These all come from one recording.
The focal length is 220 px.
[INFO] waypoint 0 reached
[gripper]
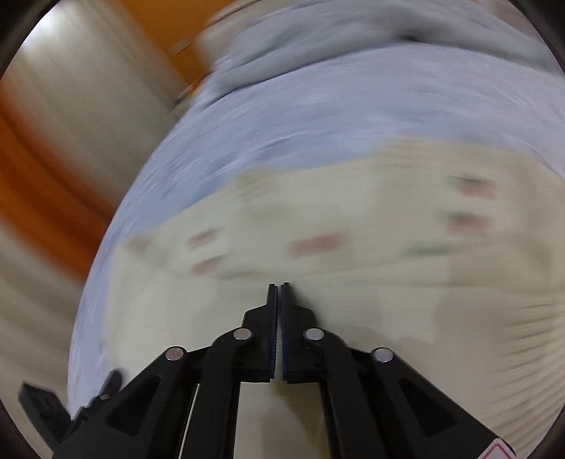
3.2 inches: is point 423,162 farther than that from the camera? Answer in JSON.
{"estimate": true}
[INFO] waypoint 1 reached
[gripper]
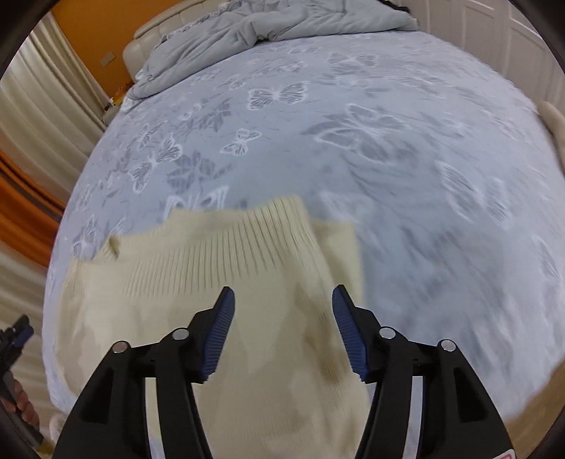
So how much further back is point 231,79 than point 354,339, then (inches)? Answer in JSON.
{"estimate_in": 16.0}
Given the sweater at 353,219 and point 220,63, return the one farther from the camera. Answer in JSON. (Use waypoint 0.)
{"estimate": "point 220,63"}
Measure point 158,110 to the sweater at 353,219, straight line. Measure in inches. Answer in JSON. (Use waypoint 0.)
{"estimate_in": 69.4}
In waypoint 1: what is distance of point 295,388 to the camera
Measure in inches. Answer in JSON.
{"estimate_in": 5.5}
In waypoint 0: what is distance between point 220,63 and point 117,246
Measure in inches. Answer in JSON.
{"estimate_in": 40.9}
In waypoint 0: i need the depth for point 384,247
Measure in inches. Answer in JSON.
{"estimate_in": 5.3}
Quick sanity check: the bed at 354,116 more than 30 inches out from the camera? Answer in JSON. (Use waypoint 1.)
{"estimate": false}
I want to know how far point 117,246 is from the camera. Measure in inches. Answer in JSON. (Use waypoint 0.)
{"estimate_in": 14.9}
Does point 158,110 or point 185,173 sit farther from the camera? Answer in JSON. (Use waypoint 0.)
{"estimate": "point 158,110"}
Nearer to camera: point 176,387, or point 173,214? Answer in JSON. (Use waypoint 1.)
{"estimate": "point 176,387"}
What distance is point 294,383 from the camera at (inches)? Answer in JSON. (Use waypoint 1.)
{"estimate_in": 5.6}
